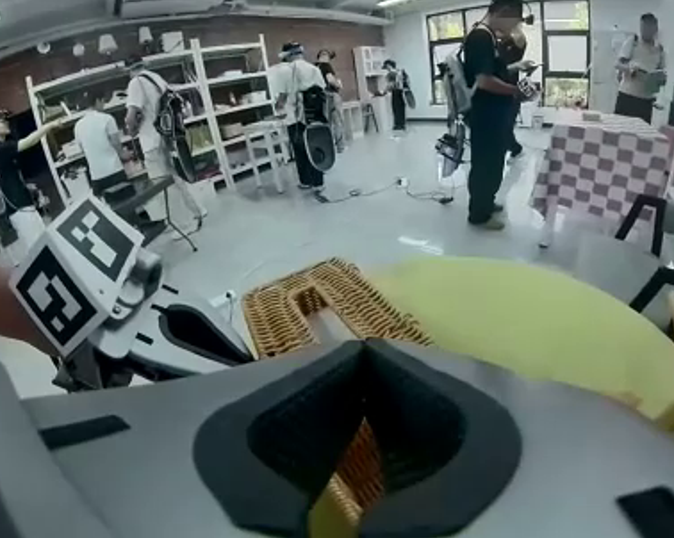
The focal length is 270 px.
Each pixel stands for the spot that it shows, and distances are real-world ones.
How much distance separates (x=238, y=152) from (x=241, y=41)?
1.829 metres

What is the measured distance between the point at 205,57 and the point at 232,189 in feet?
6.481

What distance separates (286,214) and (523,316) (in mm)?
2317

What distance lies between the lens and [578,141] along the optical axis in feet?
3.073

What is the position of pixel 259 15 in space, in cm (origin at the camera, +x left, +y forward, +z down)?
(137.1, 299.1, -384.7)

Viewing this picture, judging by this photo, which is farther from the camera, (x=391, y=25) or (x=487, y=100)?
(x=391, y=25)

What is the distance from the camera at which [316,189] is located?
9.257 feet

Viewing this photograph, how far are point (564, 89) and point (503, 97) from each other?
14.693ft

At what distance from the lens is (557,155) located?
3.476 ft

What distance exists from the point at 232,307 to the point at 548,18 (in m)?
6.412

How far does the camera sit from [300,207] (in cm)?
252.4

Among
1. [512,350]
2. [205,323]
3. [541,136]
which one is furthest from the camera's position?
[541,136]

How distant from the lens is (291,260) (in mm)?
1849

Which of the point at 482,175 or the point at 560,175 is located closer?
the point at 560,175

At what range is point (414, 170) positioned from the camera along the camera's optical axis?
2.882 metres

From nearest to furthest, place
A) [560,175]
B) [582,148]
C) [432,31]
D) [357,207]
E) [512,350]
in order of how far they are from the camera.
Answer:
[512,350], [582,148], [560,175], [357,207], [432,31]

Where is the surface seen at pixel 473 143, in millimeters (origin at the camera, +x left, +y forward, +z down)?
(-855, 1418, -762)

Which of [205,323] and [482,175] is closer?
[205,323]

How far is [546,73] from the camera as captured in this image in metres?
3.253

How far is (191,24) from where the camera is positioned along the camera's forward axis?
2.666 m

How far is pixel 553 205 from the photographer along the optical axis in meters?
1.228

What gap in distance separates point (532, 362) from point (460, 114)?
161.0cm

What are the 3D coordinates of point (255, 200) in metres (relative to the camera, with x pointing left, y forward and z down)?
(0.912, 2.886, -0.733)
